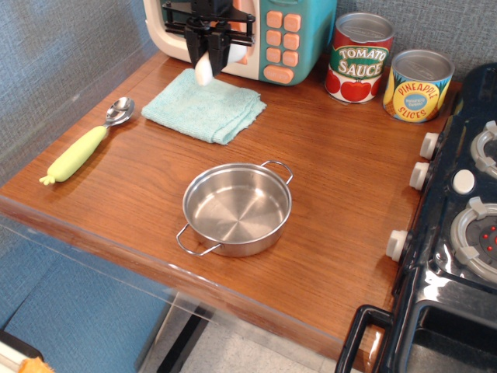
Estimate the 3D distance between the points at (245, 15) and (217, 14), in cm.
2.8
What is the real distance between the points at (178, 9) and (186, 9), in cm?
0.9
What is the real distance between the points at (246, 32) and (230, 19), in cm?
2.1
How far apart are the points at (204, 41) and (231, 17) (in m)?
0.054
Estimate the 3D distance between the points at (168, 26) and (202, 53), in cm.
4.5
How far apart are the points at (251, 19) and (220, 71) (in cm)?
6.8
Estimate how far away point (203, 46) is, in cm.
52.0
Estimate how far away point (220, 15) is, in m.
0.483
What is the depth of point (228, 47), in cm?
51.7
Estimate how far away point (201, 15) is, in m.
0.481
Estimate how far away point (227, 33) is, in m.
0.493
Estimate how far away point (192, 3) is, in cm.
47.6
